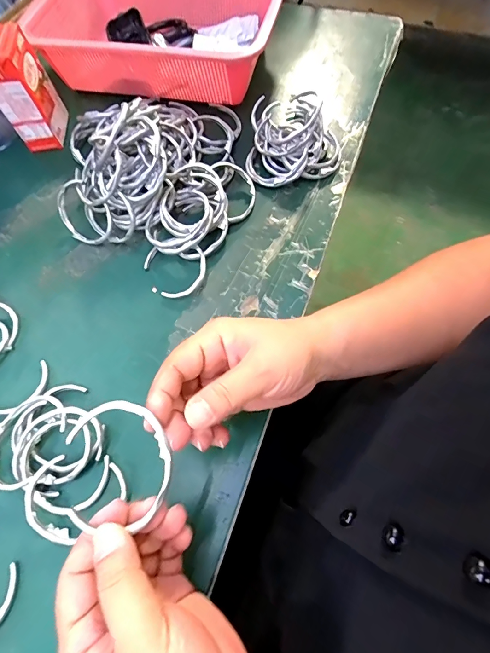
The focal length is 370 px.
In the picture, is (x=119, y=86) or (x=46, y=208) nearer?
(x=46, y=208)

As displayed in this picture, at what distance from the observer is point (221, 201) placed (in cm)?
35.2

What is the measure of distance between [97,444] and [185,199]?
0.776 feet

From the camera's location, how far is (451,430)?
0.639 ft

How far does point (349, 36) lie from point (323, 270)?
0.68 m

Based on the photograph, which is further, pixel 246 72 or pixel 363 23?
pixel 363 23

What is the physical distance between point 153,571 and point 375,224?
3.918ft

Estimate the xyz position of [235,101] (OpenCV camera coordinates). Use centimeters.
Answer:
(-1.2, -27.5, 42.7)

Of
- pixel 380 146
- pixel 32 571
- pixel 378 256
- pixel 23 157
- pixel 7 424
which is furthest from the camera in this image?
pixel 380 146

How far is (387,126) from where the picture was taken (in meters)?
1.37

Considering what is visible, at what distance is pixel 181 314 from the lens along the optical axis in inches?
13.21

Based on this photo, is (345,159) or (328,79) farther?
(328,79)

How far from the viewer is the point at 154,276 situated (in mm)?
352

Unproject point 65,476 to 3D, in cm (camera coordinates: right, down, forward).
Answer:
(-13.2, 10.9, 27.9)

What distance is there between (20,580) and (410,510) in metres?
0.26

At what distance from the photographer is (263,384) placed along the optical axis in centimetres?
22.3

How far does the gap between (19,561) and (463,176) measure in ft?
5.29

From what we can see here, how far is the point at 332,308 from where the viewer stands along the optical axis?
0.28 m

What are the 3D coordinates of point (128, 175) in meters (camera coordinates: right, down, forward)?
(-0.114, -0.149, 0.348)

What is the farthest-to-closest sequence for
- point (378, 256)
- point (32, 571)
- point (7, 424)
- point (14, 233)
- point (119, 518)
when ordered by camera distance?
1. point (378, 256)
2. point (14, 233)
3. point (7, 424)
4. point (32, 571)
5. point (119, 518)

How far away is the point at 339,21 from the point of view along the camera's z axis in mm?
506

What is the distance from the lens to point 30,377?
12.41 inches

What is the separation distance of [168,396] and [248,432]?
93 millimetres
